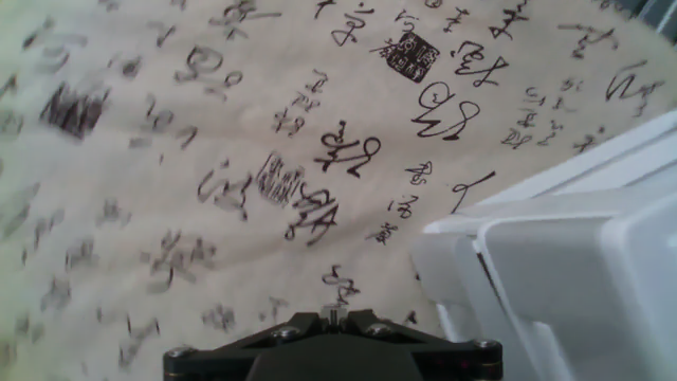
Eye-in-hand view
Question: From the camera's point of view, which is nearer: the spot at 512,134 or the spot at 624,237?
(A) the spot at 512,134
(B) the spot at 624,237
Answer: (B) the spot at 624,237

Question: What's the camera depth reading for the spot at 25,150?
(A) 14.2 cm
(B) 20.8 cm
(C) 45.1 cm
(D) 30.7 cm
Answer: (D) 30.7 cm

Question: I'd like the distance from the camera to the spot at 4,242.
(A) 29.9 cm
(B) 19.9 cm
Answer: (A) 29.9 cm

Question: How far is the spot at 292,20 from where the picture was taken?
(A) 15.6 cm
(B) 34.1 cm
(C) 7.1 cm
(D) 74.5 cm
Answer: (B) 34.1 cm

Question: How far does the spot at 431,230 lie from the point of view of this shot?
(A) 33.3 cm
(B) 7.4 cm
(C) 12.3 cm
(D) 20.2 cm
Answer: (A) 33.3 cm

